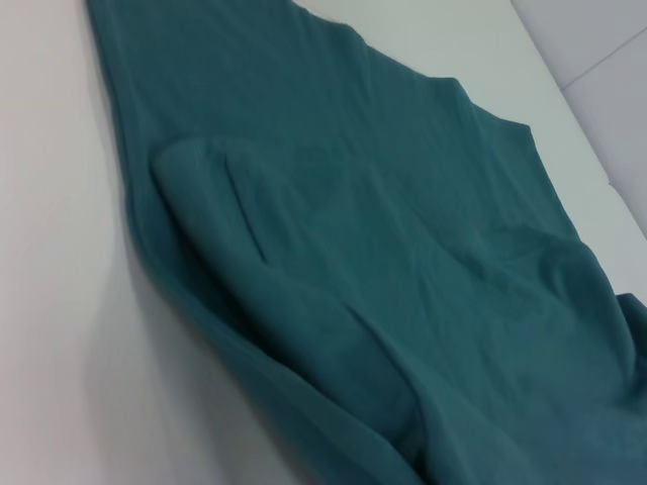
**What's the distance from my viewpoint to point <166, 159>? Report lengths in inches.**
11

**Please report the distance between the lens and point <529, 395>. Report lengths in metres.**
0.40

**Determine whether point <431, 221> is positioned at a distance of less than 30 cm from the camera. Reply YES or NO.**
NO

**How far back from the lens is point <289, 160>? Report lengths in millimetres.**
346

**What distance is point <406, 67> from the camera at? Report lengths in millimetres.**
557

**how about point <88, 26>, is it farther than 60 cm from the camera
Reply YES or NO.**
NO

